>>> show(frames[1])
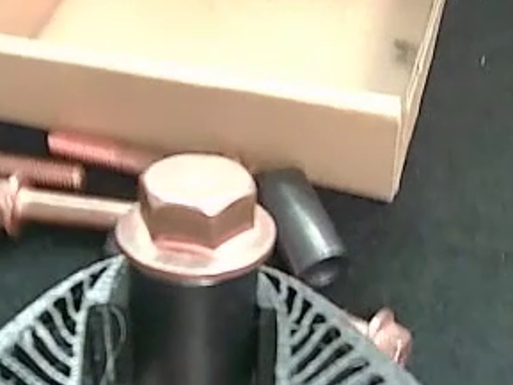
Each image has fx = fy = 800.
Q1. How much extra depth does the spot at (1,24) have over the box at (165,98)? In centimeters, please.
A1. 5.0

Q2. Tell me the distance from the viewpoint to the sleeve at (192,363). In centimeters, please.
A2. 11.5

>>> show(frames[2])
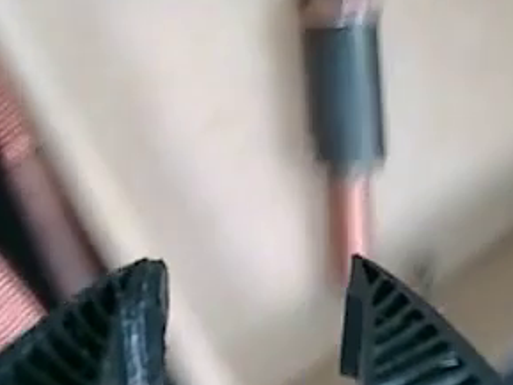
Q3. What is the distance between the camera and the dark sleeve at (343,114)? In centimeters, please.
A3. 20.1

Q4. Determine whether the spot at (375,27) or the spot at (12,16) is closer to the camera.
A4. spot at (12,16)

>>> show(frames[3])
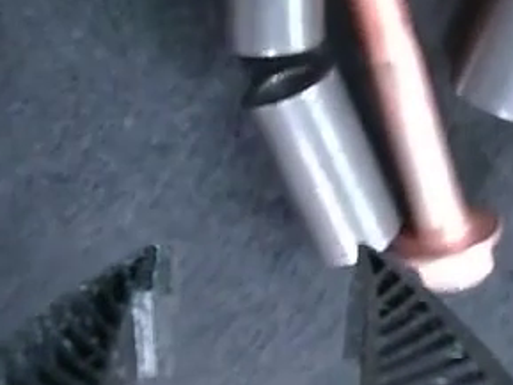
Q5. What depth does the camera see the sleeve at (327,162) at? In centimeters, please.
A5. 14.6

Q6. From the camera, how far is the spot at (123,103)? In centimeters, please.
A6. 15.1

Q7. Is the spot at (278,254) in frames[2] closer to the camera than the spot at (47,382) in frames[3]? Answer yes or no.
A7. No.

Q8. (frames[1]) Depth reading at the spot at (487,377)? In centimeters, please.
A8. 22.7

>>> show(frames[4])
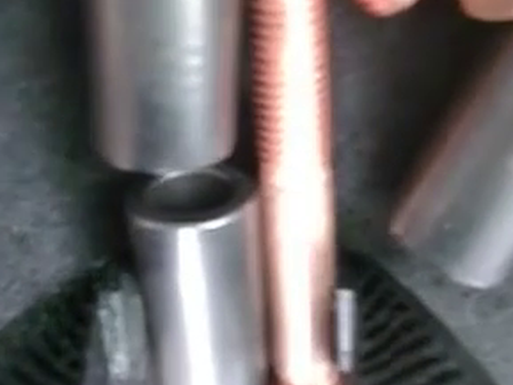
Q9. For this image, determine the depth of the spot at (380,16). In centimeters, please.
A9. 10.7

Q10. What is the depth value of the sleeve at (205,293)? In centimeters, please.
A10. 10.6

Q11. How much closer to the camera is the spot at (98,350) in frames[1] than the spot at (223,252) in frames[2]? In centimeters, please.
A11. 9.2

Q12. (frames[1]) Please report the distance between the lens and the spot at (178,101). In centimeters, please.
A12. 24.5

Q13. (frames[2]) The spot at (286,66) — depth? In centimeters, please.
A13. 20.5

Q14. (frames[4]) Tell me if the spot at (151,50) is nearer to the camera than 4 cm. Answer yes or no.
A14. No.

